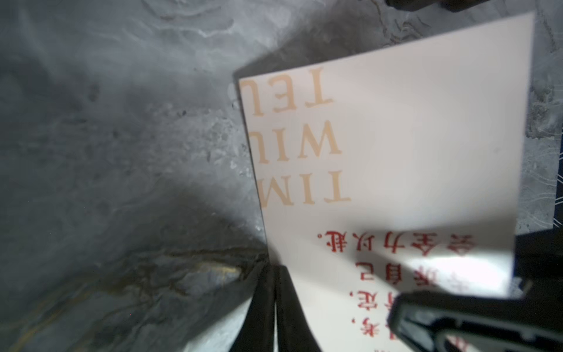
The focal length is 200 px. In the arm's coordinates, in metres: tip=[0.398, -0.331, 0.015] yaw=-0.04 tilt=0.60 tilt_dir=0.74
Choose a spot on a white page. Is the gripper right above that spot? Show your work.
White page: pixel (415, 110)
Where the gripper would land: (273, 273)
Offset right in the picture ≈ 0.035 m
Offset up in the picture ≈ 0.070 m
Picture right, in the arm's axes = (cos(yaw), sin(yaw)) = (cos(-0.04), sin(-0.04)) = (0.999, -0.040)
Picture up, in the arm's axes = (-sin(yaw), cos(yaw)) = (0.040, 0.999)
Move = offset right × picture right + offset up × picture up = 0.035 × (0.999, -0.040) + 0.070 × (0.040, 0.999) = (0.038, 0.069) m
Goal = tip + move = (0.398, -0.331) + (0.038, 0.069) = (0.436, -0.262) m
Length of the move = √(0.038² + 0.069²) = 0.079 m
Lined up (within 0.02 m)? 0.079 ≥ 0.02, so no
